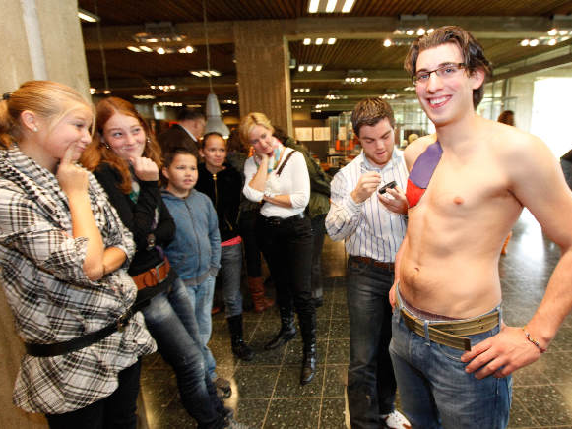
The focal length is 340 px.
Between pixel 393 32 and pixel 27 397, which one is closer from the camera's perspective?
pixel 27 397

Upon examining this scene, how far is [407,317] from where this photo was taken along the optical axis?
3.80 ft

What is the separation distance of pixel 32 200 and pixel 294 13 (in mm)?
6171

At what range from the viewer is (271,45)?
6.27 m

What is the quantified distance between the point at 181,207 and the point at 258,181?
2.14 ft

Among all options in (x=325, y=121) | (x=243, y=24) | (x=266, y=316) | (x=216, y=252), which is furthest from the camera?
(x=325, y=121)

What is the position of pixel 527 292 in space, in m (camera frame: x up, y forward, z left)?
(-0.82, 3.60, -2.54)

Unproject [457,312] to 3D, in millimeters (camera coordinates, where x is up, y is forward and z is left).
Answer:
(-297, 1032, -519)

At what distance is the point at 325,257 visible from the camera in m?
5.26

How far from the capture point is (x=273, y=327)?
3.25 metres

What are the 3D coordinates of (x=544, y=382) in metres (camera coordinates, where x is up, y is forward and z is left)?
(-1.12, 2.27, -1.72)

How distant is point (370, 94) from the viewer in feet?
55.0

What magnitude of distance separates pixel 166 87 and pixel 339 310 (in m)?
11.3

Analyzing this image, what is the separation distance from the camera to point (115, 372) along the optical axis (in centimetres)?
126

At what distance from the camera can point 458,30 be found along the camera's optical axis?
3.31 feet

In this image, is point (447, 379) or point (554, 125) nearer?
point (447, 379)

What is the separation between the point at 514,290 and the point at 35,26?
14.8 ft

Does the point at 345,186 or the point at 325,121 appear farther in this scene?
the point at 325,121

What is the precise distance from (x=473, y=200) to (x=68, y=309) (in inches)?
51.8

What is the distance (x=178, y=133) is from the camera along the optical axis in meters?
2.16

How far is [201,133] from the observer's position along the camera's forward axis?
11.4ft

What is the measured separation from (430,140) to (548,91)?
50.0 feet

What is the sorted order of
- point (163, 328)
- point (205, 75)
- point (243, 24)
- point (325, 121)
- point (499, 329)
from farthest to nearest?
1. point (325, 121)
2. point (205, 75)
3. point (243, 24)
4. point (163, 328)
5. point (499, 329)
